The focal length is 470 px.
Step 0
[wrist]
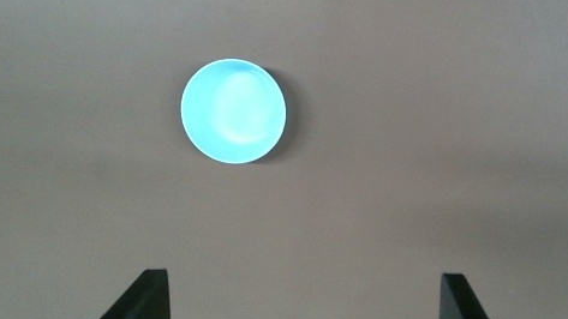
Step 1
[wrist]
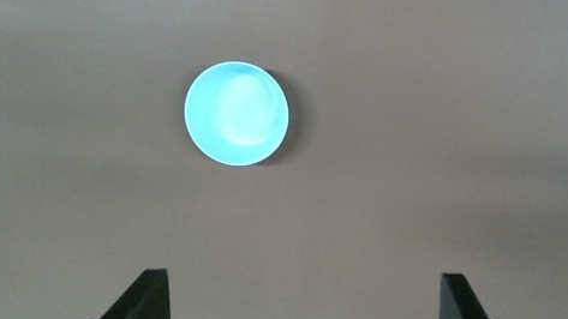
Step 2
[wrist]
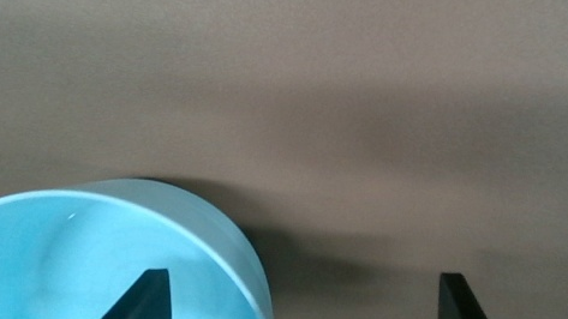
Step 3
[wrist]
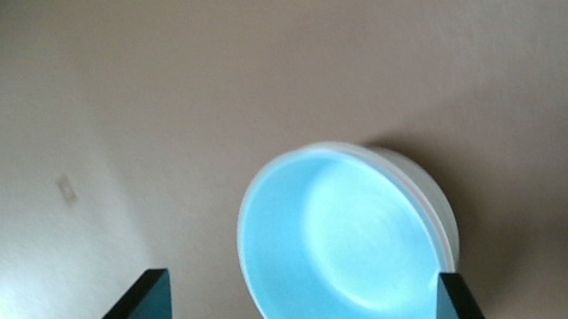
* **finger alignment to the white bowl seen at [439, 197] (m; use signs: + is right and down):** [0.07, 0.00]
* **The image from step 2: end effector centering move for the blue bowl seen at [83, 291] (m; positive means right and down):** [-0.09, 0.01]
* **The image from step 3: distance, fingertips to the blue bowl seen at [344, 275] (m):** 0.13
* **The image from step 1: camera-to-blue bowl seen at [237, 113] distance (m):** 0.56
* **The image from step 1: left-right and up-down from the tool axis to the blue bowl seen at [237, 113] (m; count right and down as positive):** [-0.11, -0.01]
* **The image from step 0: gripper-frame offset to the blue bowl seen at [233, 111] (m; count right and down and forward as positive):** [-0.11, -0.02, 0.40]
